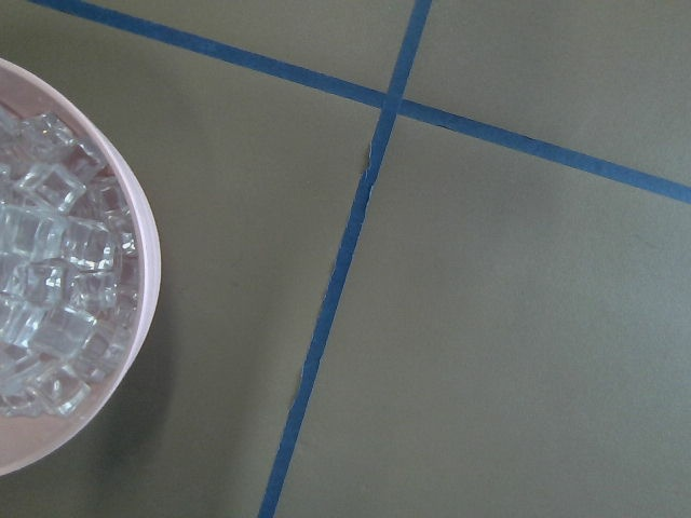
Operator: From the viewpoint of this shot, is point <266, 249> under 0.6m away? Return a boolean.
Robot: True
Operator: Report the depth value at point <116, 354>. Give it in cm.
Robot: The depth is 26.3cm.
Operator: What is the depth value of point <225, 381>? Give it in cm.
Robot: It's 32.3cm away.
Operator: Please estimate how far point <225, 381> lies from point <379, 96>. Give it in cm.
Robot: About 20.7cm, straight-line.
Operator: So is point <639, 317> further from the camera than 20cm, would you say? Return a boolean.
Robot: True
